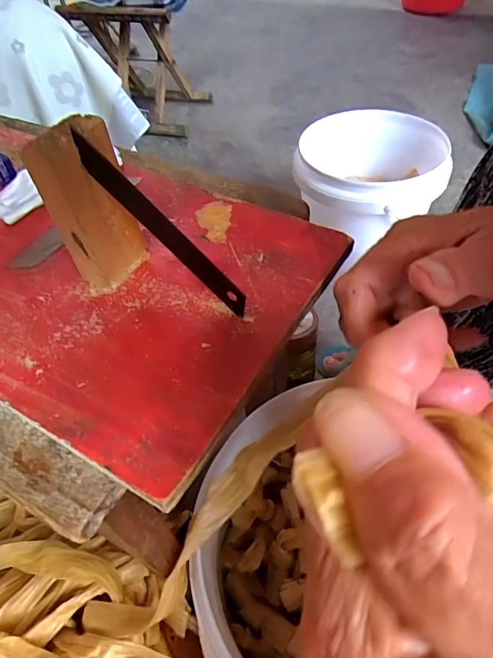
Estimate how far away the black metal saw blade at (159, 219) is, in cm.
19.1
